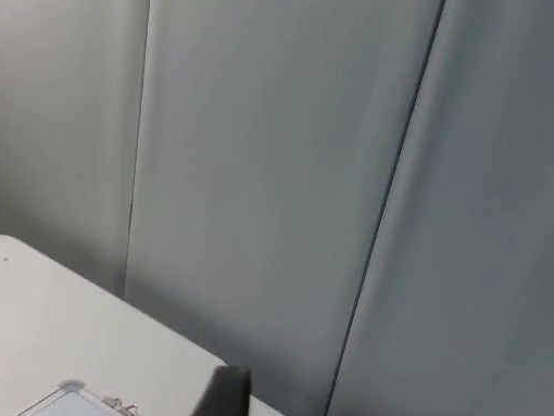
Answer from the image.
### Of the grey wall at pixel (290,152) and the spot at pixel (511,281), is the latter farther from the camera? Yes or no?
No.

